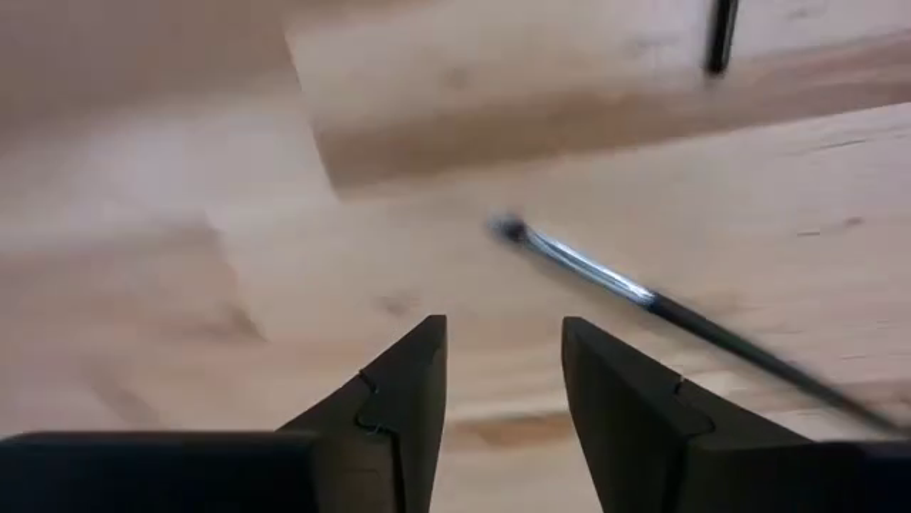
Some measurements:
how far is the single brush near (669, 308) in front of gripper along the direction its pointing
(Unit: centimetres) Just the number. 3.5
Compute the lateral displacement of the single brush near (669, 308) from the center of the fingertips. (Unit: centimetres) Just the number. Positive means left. -5.6
